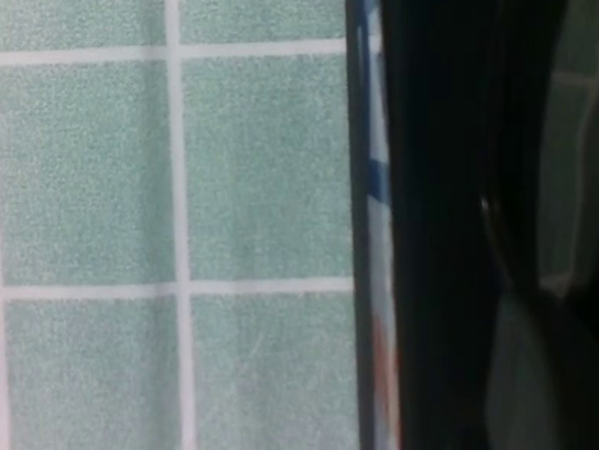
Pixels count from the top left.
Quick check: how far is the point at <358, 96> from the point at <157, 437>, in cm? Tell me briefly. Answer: Estimated: 9.1 centimetres.
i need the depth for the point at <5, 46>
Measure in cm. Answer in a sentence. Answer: The depth is 21.0 centimetres.
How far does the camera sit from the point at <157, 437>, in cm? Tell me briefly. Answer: 21.4 centimetres from the camera.
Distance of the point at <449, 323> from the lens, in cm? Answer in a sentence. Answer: It's 19.2 centimetres away.
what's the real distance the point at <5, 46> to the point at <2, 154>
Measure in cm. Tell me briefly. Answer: Best guess: 2.5 centimetres.
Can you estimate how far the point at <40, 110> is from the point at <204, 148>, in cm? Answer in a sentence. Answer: They're about 3.9 centimetres apart.
